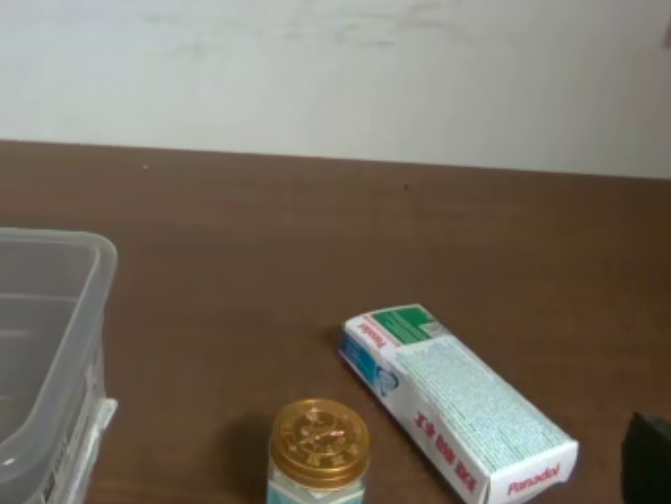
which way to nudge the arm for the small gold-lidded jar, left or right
right

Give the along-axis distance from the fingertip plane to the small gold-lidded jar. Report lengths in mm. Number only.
120

